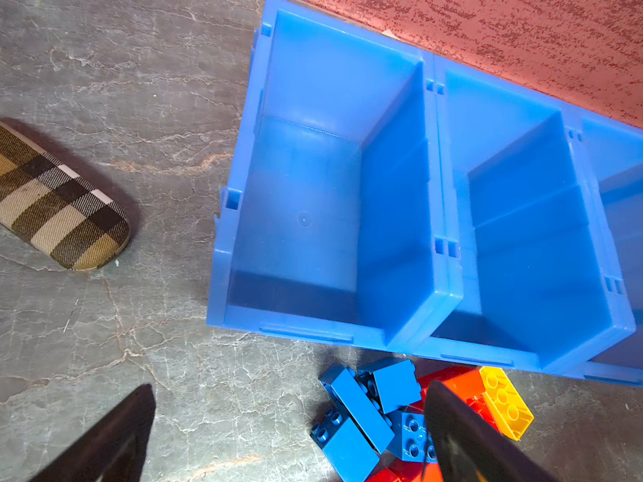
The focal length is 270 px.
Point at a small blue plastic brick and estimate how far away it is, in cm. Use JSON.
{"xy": [347, 450], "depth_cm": 21.3}
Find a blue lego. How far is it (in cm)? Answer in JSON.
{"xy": [407, 446], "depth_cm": 21.6}
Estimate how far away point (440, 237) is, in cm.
18.9
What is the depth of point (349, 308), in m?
0.275
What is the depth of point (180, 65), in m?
0.315
